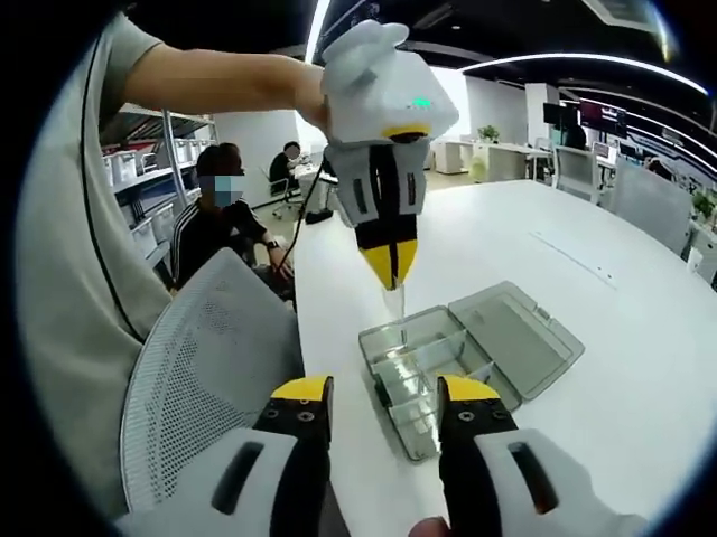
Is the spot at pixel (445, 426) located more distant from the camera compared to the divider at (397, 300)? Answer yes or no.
No.
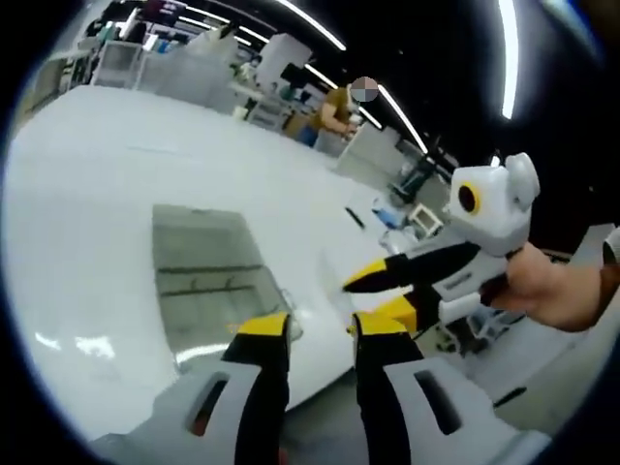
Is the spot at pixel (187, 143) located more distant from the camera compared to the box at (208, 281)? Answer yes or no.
Yes.
